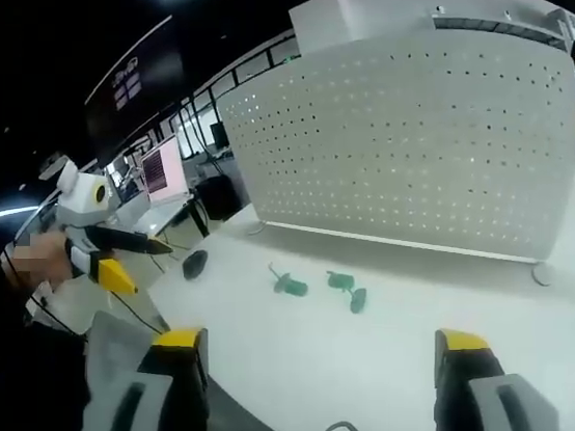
[request] Estimate the distance from the camera to the spot at <324, 198>.
[reply] About 17.5in from the camera.
[request] Of the two, the spot at <477, 134> and the spot at <263, 231>, which is closest to the camera?
[reply] The spot at <477, 134> is closer to the camera.
[request] Could you estimate how far the spot at <486, 173> is from the camera?
[reply] Estimated at 8.5in.
[request] How far from the camera would you say the spot at <320, 144> is?
[reply] Around 15.1in.
[request] Give me the depth of the spot at <214, 396>.
[reply] Roughly 9.0in.
[request] In the actual world, the spot at <320, 144> is how far from the spot at <263, 231>?
[reply] 12.0in or so.
[request] What's the range from the camera to the spot at <416, 52>?
[reply] About 7.7in.
[request] In three-dimensional space, how far apart are the spot at <324, 198> and the spot at <477, 134>?
[reply] Estimated: 12.4in.
